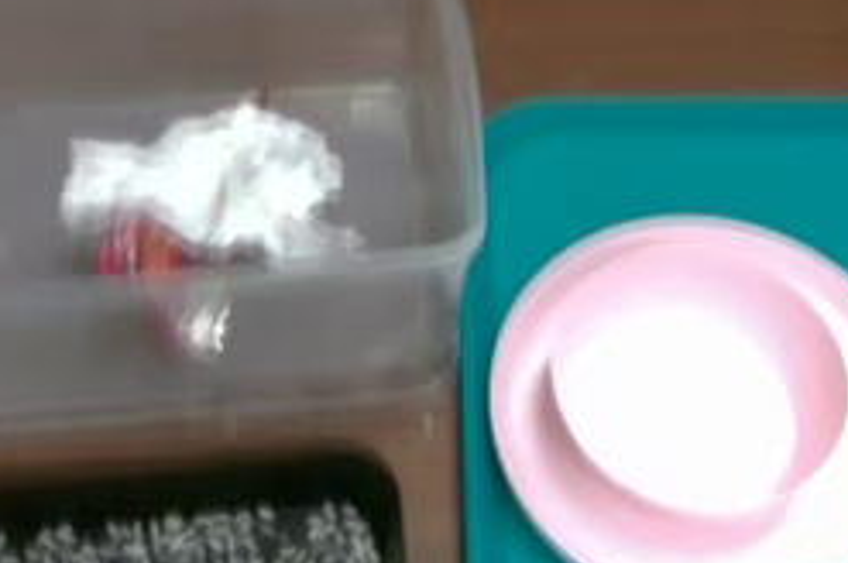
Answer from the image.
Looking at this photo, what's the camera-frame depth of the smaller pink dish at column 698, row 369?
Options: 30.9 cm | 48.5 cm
48.5 cm
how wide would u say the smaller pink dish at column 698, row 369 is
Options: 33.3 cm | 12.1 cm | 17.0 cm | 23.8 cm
12.1 cm
